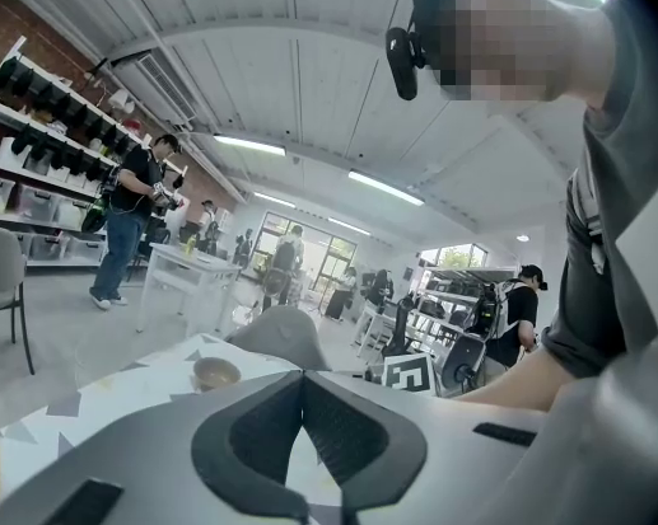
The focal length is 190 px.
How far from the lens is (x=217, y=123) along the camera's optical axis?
2640 millimetres

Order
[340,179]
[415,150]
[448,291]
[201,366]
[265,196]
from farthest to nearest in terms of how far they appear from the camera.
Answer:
[265,196]
[340,179]
[448,291]
[415,150]
[201,366]

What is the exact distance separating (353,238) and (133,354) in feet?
14.057

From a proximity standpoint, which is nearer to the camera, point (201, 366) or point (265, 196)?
point (201, 366)

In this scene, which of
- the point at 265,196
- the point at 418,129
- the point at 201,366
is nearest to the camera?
the point at 201,366

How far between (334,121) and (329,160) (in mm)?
741

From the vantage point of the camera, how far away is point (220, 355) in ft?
1.644

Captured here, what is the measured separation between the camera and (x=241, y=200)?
4.362 metres

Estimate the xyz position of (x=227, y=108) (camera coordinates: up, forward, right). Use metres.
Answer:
(2.408, 2.260, -1.457)

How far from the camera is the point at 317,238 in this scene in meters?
4.406

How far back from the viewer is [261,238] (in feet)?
14.214

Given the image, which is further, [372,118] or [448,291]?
[448,291]

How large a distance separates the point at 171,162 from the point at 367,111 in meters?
3.570

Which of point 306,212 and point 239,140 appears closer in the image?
point 239,140

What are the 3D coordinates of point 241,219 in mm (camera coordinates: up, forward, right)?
(1092, 4351, -2123)

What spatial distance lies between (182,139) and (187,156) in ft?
1.879

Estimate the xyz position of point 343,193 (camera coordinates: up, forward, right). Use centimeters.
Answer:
(153.6, 422.6, 33.2)

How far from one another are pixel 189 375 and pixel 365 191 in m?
3.994

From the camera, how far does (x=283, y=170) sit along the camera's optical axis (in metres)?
3.971

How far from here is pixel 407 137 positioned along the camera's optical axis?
2.102 m

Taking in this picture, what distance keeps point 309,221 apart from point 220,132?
2604 mm

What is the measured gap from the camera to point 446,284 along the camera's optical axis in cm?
298.5

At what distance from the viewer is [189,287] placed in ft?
4.075
